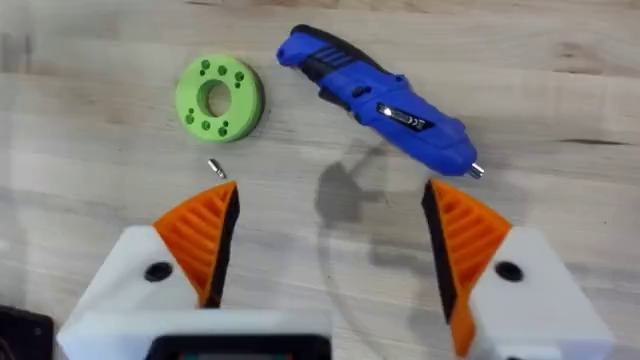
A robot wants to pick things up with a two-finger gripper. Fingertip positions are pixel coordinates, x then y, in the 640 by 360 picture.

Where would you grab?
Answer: [[223, 97], [235, 49]]

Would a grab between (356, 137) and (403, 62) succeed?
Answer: Yes

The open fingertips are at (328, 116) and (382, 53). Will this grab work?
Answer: Yes

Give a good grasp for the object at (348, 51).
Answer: [[353, 133], [401, 62]]

